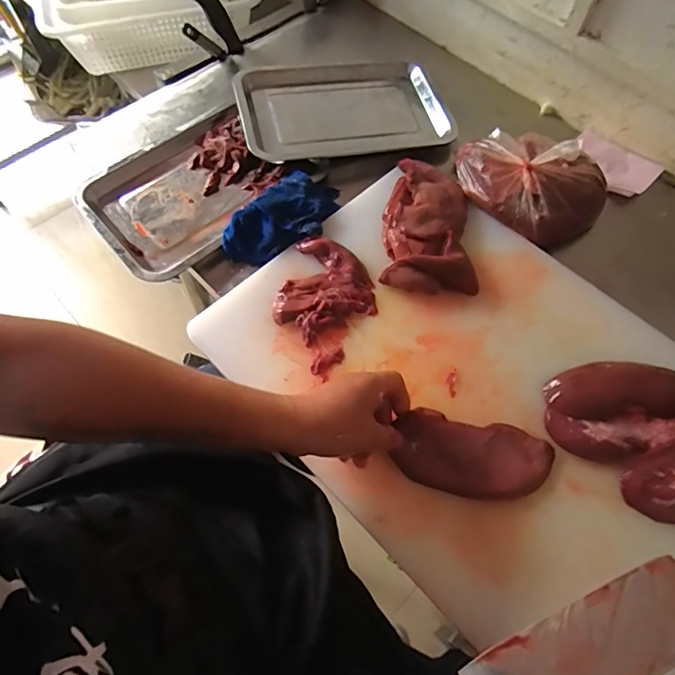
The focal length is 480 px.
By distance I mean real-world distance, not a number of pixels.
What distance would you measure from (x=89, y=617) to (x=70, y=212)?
157.4 centimetres

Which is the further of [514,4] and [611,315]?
[514,4]

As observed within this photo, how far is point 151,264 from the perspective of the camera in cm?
61.1

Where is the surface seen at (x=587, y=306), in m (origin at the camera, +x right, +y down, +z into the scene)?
(0.299, -0.037, 0.570)

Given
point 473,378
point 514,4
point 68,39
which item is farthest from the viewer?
point 68,39

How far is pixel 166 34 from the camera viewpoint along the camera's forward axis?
2.772ft

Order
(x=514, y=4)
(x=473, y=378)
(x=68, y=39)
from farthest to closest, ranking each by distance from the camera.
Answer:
1. (x=68, y=39)
2. (x=514, y=4)
3. (x=473, y=378)

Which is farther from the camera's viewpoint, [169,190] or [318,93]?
[318,93]

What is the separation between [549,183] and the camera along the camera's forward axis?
606 mm

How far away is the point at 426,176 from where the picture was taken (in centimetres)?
64.2

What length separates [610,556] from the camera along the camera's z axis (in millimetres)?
456

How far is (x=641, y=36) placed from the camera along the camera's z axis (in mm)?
597

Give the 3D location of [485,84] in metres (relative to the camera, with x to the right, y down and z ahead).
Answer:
(0.246, -0.421, 0.786)

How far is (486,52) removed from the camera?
2.541 feet

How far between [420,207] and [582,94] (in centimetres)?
33.7

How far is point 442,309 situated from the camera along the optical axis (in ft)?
1.856

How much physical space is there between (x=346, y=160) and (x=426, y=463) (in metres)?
0.428

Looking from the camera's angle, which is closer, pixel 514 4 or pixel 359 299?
pixel 359 299

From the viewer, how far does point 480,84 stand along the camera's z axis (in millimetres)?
782

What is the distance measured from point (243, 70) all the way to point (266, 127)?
0.420ft

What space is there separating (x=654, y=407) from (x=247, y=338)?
0.442 m

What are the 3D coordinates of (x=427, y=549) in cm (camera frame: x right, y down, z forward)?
(8.4, 19.9, 45.2)

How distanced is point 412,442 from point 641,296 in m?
0.378
